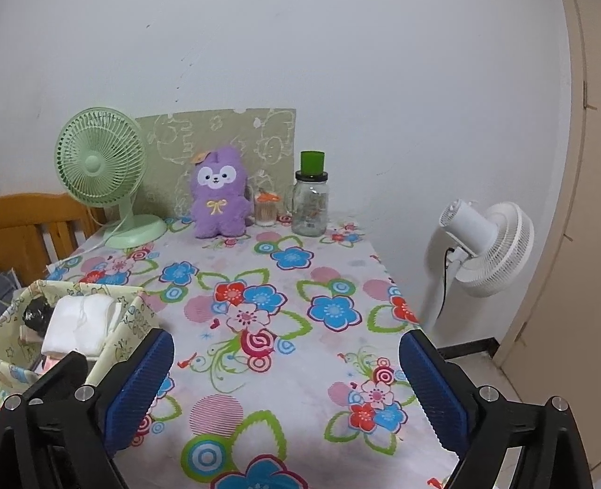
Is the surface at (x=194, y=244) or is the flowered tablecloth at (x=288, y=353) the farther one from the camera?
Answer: Looks like the surface at (x=194, y=244).
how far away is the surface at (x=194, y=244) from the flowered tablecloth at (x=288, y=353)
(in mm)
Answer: I'd say 362 millimeters.
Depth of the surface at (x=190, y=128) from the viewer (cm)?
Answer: Close to 65.5 centimeters.
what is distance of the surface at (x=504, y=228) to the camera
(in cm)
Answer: I'd estimate 62.9 centimeters.
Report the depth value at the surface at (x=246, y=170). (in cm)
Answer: Somewhere near 72.4 centimeters.
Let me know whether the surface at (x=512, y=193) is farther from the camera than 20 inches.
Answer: yep
